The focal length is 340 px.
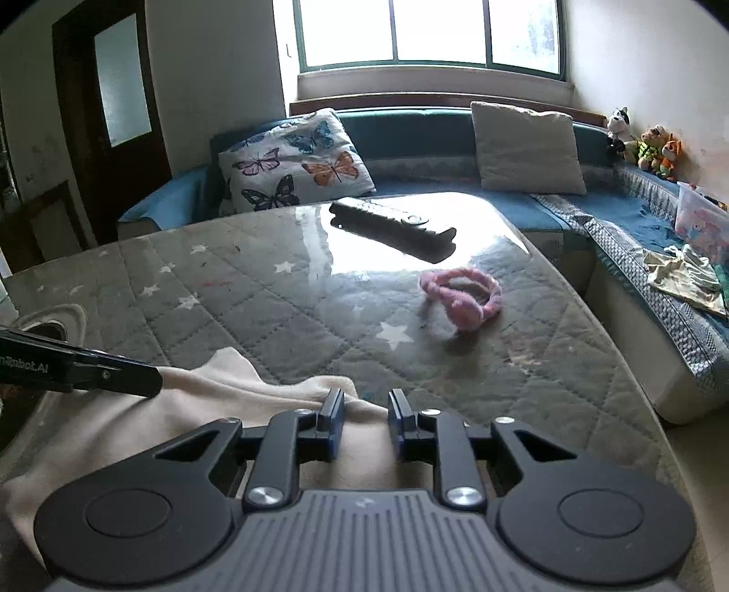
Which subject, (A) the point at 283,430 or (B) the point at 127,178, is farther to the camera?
(B) the point at 127,178

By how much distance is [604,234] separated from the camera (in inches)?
40.98

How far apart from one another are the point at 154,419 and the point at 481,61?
2786 millimetres

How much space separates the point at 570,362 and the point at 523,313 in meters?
0.057

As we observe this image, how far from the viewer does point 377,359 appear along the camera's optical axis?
219 mm

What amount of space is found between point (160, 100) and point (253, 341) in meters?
2.072

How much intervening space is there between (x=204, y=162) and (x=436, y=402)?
6.601ft

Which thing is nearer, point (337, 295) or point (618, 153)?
point (337, 295)

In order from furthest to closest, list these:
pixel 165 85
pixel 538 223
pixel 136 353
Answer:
pixel 165 85
pixel 538 223
pixel 136 353

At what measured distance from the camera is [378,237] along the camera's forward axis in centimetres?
36.1

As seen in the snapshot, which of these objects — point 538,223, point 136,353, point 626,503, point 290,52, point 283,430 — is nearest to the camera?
point 626,503

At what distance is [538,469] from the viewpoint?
0.061m

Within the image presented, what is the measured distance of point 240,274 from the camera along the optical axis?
32.4cm

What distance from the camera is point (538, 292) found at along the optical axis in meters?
0.261

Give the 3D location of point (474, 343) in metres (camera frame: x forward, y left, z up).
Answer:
(0.223, -0.075, -0.019)

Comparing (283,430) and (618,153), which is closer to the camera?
(283,430)

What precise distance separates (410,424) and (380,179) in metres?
1.673

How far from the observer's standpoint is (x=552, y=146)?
1.372m

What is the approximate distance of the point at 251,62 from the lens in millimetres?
1370

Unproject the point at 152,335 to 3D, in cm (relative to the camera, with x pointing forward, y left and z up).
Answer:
(25.7, 18.6, -1.7)

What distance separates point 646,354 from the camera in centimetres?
82.8

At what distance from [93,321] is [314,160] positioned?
1.260 meters

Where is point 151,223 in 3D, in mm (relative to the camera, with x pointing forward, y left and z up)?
(1083, 813, 356)
